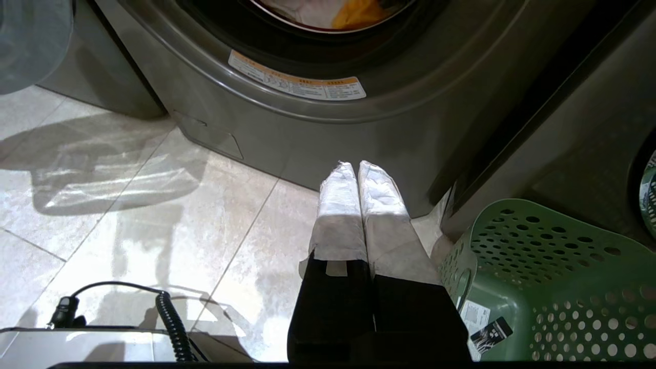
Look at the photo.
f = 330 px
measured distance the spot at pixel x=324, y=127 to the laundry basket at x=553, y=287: 528 mm.
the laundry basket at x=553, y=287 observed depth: 629 mm.
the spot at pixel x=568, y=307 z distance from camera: 599 mm.
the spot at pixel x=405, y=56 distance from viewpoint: 435 mm.
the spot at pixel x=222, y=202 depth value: 804 mm.
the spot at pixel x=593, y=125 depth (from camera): 369 mm.
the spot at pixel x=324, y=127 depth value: 569 mm.
